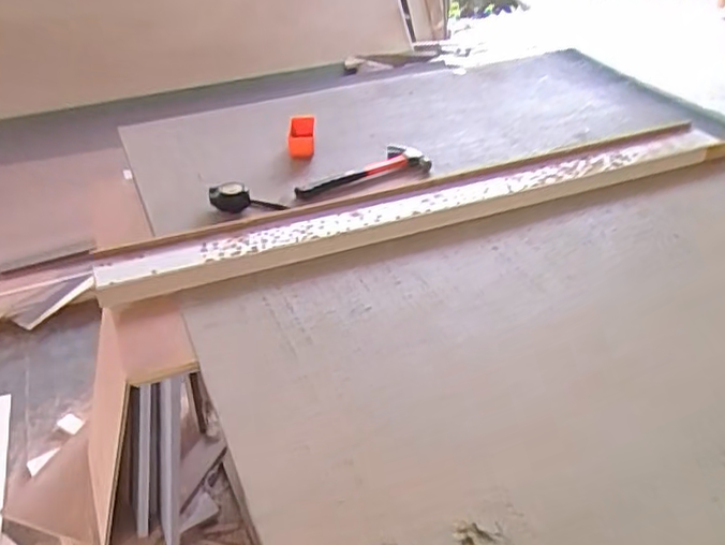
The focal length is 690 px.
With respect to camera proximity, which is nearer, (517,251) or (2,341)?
(517,251)

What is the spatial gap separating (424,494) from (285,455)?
0.150m

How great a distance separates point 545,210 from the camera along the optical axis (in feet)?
3.914

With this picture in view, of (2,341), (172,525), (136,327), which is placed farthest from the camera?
(2,341)

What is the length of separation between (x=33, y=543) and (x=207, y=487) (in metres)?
0.390

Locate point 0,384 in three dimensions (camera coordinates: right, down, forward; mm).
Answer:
(-1024, 317, 1950)

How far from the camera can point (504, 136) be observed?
150.8 centimetres

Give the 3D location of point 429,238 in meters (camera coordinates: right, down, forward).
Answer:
(0.109, -0.055, 1.121)

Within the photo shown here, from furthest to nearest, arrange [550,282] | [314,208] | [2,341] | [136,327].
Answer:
[2,341], [314,208], [550,282], [136,327]

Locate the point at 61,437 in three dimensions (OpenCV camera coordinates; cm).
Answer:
(-77.4, 42.3, 177.3)

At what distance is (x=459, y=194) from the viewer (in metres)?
1.205

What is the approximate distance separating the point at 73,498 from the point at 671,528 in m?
1.327

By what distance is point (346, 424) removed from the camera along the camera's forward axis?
76.8 centimetres

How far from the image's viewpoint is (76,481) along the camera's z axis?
1571 mm

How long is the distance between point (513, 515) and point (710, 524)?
0.612ft

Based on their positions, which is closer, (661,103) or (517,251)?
(517,251)

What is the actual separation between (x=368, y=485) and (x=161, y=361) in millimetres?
321

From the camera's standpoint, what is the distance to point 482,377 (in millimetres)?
824

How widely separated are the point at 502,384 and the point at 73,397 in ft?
4.852

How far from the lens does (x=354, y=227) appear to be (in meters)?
1.146

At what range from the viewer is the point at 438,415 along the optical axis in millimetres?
782

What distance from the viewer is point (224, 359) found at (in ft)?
2.817

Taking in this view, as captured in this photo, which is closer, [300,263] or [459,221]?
[300,263]
